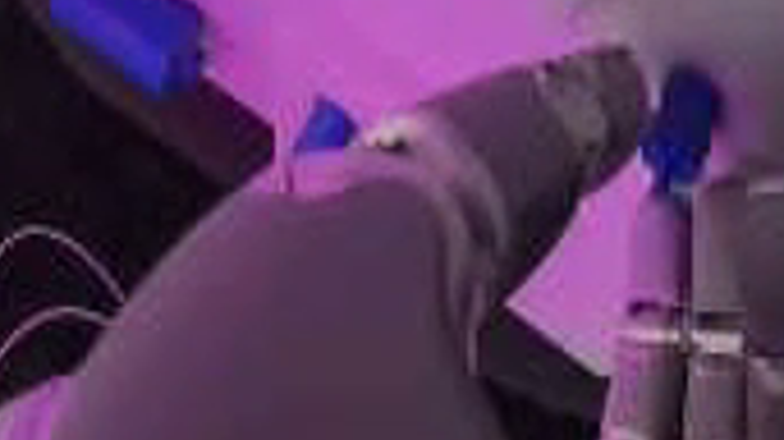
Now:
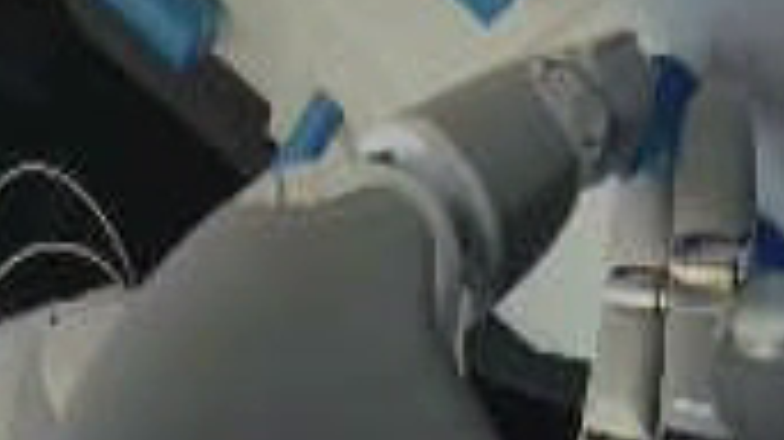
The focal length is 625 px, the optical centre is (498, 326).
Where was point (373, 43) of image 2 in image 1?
[383, 20]
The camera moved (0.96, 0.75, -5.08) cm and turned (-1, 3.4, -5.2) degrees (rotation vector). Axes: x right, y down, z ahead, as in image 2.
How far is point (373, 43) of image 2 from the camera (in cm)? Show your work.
Same point in image 1: (383, 20)
Lens distortion: too large to triangulate
Depth by eye ≈ 20.4 cm
